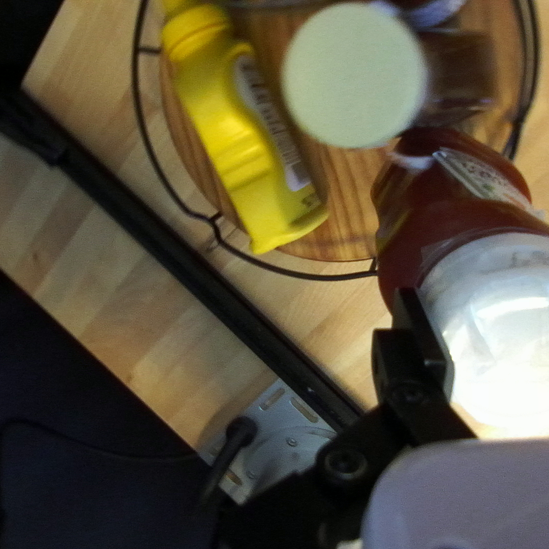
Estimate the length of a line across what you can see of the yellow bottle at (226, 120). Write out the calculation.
Real size: about 4.3 cm
Opposite edges: (197, 134), (268, 102)
Size in the image = sqrt((268 - 197)^2 + (134 - 102)^2) = 78 px
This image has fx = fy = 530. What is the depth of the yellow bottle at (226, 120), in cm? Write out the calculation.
Distance = focal length * real size / size in the image = 530 * 4.3 / 78 = 29.2 cm
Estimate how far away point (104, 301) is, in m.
0.465
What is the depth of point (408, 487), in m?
0.075
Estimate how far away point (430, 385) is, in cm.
11.6
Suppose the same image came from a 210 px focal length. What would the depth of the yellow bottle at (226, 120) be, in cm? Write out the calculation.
Distance = focal length * real size / size in the image = 210 * 4.3 / 78 = 11.6 cm
